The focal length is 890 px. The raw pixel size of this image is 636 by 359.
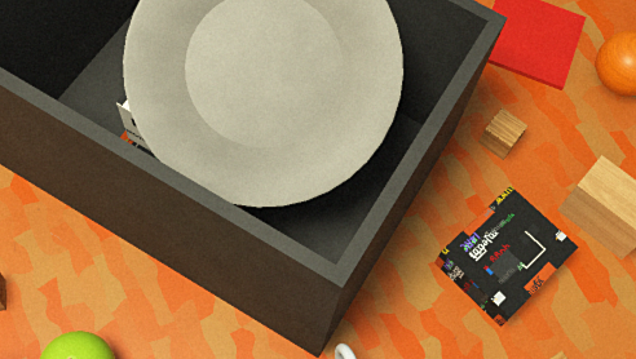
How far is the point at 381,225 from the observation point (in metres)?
0.715

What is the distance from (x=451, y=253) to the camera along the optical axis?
896mm

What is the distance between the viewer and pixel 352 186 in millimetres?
956

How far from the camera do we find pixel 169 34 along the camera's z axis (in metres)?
0.780

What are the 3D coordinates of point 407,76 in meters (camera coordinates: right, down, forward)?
(0.095, -0.108, 0.934)

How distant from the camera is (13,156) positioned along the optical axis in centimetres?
88.4

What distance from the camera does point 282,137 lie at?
31.17 inches

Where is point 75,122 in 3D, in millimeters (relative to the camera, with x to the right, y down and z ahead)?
(-195, -47, 719)

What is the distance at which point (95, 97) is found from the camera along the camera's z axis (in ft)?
3.200

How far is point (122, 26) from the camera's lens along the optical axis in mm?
1017

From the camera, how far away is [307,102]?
79.1 centimetres

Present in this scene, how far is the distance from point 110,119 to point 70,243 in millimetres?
145

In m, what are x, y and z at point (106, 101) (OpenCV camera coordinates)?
(-0.231, -0.086, 0.975)
